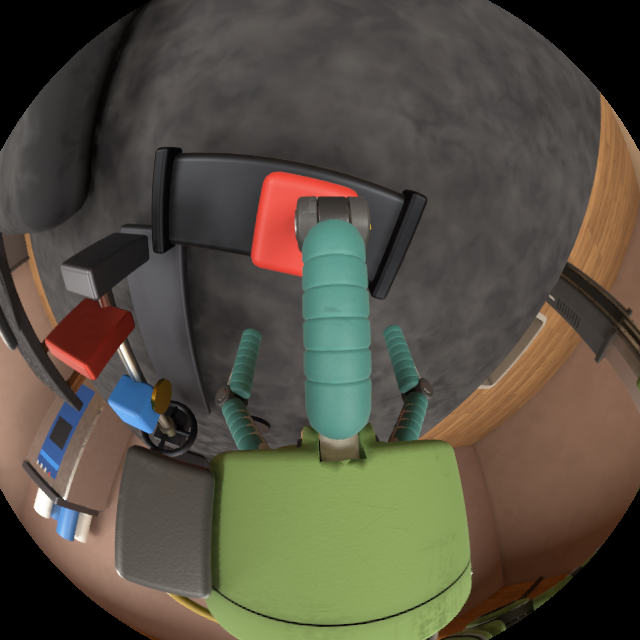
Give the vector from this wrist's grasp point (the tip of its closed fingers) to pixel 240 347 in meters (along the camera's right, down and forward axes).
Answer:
(-0.053, 0.030, 0.003)

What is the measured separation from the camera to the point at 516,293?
213mm

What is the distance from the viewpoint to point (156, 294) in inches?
7.60

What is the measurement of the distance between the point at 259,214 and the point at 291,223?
1.9cm

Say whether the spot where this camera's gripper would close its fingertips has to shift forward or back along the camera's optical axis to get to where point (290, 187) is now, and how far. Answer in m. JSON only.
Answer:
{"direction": "back", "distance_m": 0.033}

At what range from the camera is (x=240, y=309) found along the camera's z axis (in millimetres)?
233

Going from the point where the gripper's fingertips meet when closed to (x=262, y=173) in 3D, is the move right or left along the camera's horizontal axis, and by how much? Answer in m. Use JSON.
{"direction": "left", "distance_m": 0.041}

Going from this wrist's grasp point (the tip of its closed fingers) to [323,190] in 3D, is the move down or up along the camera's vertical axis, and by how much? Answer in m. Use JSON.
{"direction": "up", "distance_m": 0.055}

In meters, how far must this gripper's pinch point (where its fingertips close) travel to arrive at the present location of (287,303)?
0.105

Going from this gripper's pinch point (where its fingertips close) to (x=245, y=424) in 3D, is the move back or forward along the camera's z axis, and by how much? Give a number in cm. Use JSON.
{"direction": "back", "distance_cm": 3.7}

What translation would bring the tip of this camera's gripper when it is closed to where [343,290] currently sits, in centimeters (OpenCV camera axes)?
(0.3, 0.7, -9.2)

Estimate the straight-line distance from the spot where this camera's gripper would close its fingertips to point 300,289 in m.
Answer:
0.093

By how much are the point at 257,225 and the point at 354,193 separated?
5.6 cm

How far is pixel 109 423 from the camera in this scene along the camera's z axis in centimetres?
136.0

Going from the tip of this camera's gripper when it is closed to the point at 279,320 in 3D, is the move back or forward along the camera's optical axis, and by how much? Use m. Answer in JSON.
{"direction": "forward", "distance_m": 0.112}

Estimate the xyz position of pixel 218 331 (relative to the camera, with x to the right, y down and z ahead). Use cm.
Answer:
(-12.7, 1.4, 25.3)

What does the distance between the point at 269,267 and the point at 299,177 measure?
2.18 inches

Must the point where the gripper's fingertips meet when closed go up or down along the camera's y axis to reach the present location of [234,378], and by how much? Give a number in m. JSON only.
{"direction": "down", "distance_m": 0.046}

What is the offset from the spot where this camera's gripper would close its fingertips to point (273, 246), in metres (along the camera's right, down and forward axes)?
(-0.028, -0.029, -0.014)

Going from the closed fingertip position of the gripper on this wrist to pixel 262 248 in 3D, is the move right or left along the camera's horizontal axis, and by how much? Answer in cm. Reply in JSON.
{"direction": "left", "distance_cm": 3.4}
